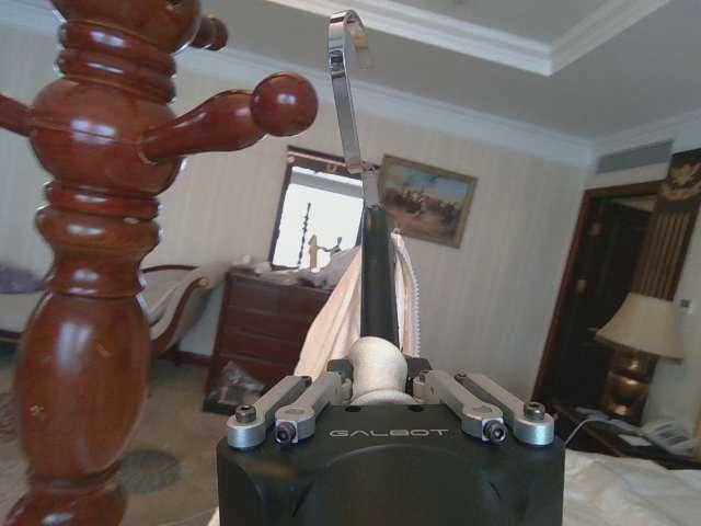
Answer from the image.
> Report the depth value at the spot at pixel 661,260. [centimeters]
270 centimeters
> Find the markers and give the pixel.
I can't find the markers in this picture.
